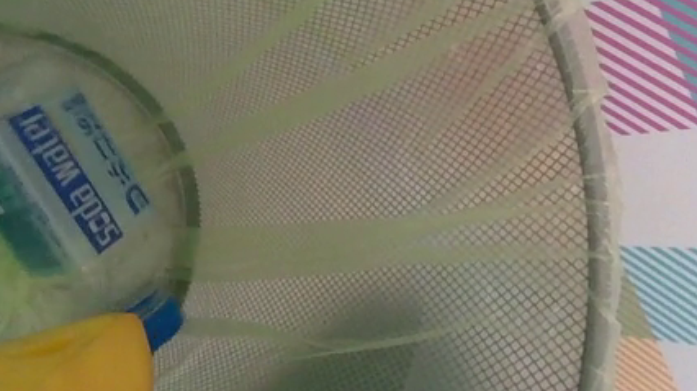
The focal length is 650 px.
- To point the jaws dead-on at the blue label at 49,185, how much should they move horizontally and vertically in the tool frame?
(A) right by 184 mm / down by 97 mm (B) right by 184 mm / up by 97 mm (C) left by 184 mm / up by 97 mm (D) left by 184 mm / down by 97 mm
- (D)
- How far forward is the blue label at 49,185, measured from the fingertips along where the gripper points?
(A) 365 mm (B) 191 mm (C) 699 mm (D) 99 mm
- (B)
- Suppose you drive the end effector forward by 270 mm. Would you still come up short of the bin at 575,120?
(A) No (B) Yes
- (A)
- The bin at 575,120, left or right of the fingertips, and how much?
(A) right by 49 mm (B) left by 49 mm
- (A)
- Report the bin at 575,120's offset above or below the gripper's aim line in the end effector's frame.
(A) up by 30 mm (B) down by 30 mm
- (B)
